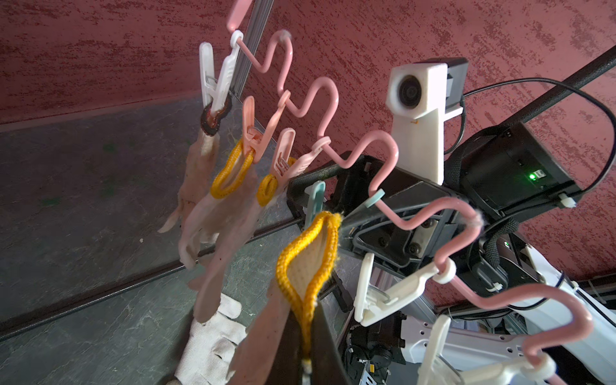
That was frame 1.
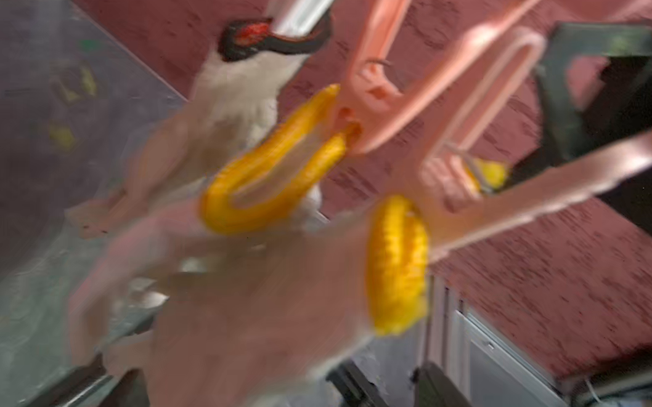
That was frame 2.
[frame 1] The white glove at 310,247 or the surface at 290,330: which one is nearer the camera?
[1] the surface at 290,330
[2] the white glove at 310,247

1

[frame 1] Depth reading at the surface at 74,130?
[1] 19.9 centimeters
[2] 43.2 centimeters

2

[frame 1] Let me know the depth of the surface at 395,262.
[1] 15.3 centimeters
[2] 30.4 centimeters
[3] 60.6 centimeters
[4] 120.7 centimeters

1

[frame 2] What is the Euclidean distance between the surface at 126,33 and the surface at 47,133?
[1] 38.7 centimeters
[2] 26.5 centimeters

2

